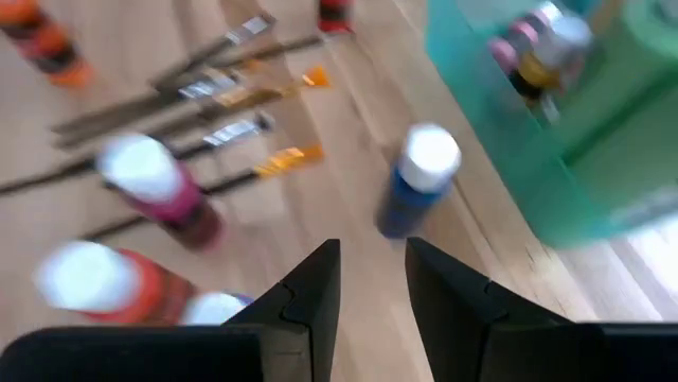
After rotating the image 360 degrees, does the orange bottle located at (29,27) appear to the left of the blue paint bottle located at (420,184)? yes
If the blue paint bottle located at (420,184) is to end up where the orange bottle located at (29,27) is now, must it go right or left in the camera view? left
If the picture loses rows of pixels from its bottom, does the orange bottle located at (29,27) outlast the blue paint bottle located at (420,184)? yes
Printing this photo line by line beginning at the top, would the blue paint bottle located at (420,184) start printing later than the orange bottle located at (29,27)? yes
